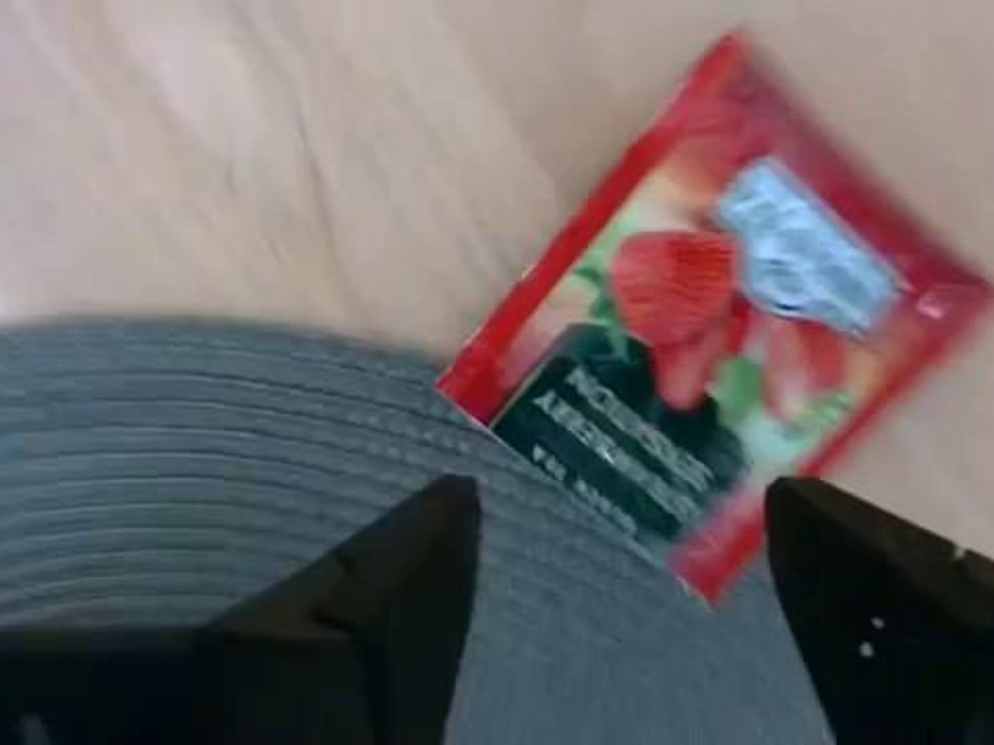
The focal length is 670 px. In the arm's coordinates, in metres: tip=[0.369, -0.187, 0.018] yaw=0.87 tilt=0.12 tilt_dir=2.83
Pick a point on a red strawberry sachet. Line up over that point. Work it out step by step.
Red strawberry sachet: at (742, 303)
Where the gripper would land: (622, 468)
Error right in the picture ≈ 0.019 m
Error up in the picture ≈ 0.029 m
Picture right, in the arm's axes = (cos(yaw), sin(yaw)) = (cos(0.87), sin(0.87)) = (0.645, 0.764)
Picture up, in the arm's axes = (-sin(yaw), cos(yaw)) = (-0.764, 0.645)
Move = error right × picture right + error up × picture up = 0.019 × (0.645, 0.764) + 0.029 × (-0.764, 0.645) = (-0.010, 0.033) m
New position = tip + move = (0.369, -0.187) + (-0.010, 0.033) = (0.359, -0.154) m
Length of the move = √((-0.010)² + 0.033²) = 0.034 m
Lined up to begin with (within 0.02 m)? 0.034 ≥ 0.02, so no
